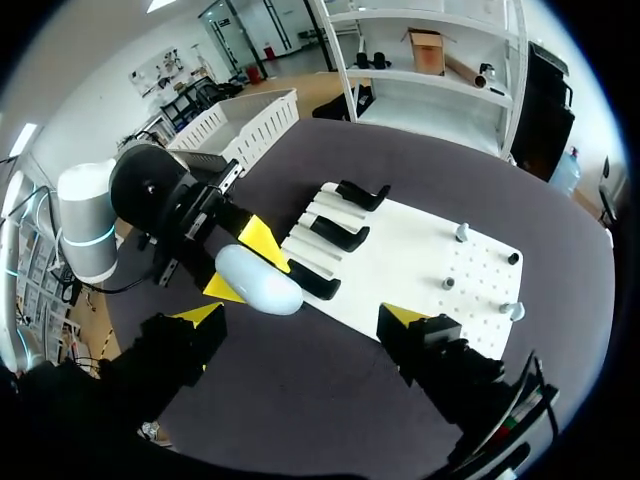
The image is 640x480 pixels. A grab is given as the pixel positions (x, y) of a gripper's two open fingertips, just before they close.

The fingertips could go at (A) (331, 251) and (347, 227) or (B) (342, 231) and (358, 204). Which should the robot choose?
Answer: A

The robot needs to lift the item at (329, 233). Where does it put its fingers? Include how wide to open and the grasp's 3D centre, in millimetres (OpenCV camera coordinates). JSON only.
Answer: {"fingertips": [[331, 255], [349, 224]], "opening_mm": 43, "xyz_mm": [37, 7, 237]}

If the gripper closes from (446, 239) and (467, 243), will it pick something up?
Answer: Yes

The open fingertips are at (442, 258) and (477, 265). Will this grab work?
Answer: No

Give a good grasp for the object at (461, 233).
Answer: [[443, 239], [469, 244]]

